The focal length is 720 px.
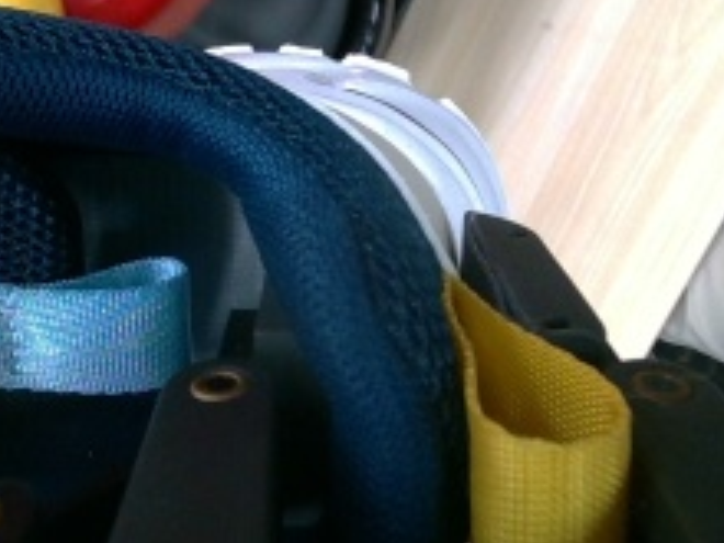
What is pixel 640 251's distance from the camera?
0.461 meters

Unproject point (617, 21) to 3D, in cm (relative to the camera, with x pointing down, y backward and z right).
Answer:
(-15.6, -44.2, 15.9)

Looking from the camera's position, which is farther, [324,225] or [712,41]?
[712,41]

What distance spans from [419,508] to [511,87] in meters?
0.420

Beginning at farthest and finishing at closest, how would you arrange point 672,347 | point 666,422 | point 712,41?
1. point 672,347
2. point 712,41
3. point 666,422

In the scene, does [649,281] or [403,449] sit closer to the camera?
[403,449]

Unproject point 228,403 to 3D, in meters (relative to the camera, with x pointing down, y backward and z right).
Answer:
(0.013, -0.071, -0.013)

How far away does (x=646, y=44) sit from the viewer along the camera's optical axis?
17.35 inches

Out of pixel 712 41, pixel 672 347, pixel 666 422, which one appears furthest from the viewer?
pixel 672 347

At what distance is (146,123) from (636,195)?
0.422 meters

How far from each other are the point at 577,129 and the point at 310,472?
0.417m

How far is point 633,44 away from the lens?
17.40 inches

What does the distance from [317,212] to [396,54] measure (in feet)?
1.355

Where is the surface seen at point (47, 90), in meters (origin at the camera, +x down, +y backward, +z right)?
(-0.022, -0.083, -0.038)

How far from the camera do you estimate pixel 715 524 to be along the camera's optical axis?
0.057m

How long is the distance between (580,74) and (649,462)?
1.400 feet

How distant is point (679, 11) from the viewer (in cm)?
43.4

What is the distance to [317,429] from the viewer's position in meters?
0.081

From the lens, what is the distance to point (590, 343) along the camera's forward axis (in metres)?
0.081

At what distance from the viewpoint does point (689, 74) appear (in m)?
0.439

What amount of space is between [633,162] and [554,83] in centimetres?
7.0

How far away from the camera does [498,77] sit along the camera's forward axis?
0.460 metres
